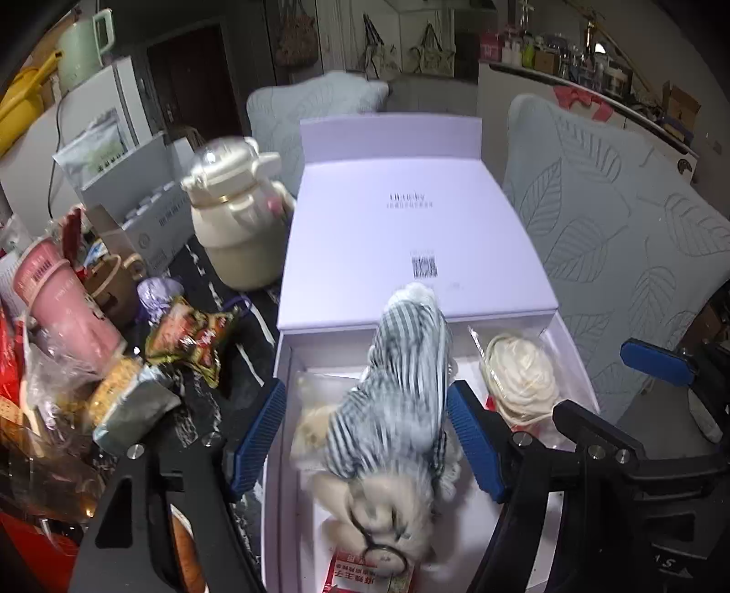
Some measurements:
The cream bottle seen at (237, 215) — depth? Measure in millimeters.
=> about 227 mm
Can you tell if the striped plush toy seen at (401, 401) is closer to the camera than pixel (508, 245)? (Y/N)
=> Y
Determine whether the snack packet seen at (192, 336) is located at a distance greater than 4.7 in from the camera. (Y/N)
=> Y
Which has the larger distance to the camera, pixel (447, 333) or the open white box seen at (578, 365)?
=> the open white box seen at (578, 365)
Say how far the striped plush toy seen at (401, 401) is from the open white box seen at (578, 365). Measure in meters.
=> about 0.154 m
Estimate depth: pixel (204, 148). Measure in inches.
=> about 8.2 in
